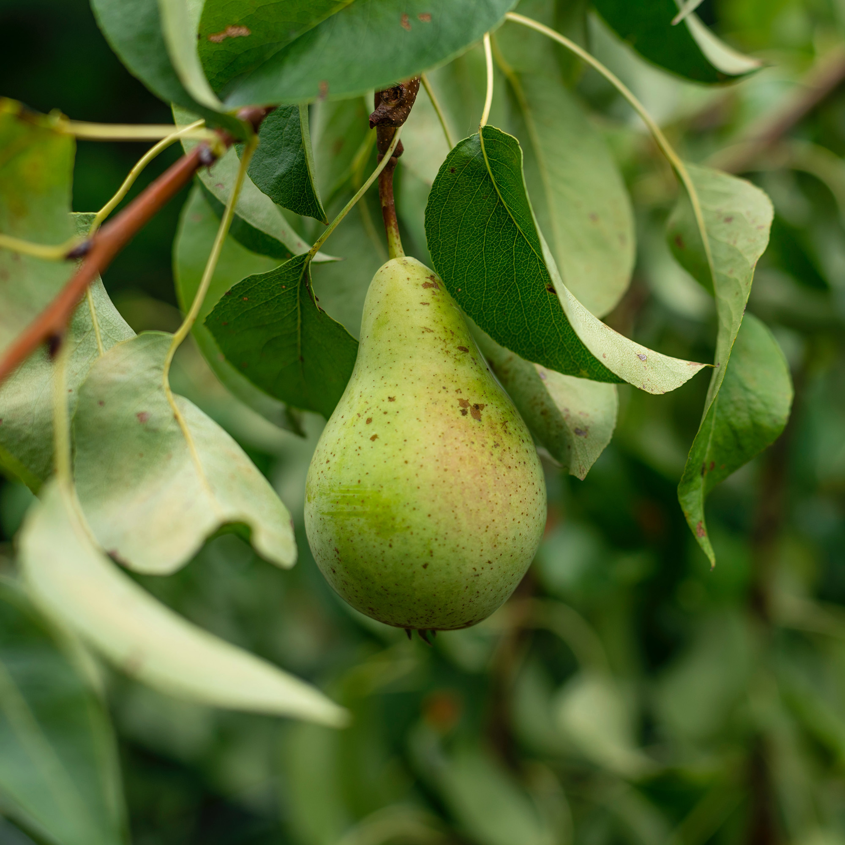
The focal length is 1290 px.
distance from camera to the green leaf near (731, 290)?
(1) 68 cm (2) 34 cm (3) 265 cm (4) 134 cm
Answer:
2
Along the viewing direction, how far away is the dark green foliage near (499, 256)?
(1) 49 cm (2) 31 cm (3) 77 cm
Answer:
2
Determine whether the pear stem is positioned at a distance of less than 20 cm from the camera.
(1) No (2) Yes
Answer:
1
